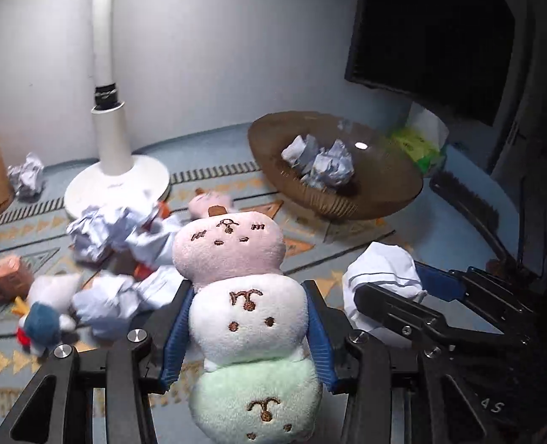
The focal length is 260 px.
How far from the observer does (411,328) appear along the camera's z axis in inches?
4.32

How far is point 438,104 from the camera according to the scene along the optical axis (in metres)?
0.497

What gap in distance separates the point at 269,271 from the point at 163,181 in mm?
267

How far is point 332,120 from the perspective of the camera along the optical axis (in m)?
0.463

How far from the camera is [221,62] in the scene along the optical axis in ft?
1.193

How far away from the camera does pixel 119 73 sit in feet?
0.964

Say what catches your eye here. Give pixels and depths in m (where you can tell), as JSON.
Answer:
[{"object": "three-part plush toy", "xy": [245, 318], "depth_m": 0.091}, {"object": "small orange box", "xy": [4, 276]}, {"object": "blue-and-white plush", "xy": [42, 318], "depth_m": 0.136}]

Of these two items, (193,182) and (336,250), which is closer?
(336,250)

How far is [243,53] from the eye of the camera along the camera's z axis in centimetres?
36.9

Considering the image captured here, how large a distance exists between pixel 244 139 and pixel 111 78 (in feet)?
0.872

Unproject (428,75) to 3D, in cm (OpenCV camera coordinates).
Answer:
(34.7, -31.1, 42.5)

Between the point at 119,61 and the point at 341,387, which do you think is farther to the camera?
the point at 119,61

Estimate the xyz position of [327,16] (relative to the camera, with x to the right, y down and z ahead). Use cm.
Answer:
(11.4, -38.7, 37.2)

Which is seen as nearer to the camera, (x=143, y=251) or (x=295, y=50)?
(x=143, y=251)

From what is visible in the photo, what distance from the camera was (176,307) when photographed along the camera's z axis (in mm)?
96

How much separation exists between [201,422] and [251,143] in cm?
32.6

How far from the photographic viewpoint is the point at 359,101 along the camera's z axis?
1.784 ft

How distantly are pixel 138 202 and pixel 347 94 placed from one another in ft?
1.640
